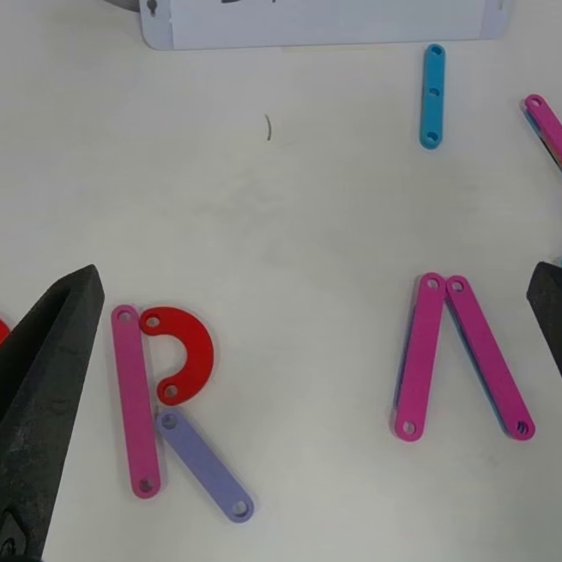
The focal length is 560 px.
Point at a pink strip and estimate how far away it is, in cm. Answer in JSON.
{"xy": [492, 365], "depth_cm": 40.8}
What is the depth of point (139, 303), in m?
0.396
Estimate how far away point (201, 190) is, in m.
0.442
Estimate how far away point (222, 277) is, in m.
0.414
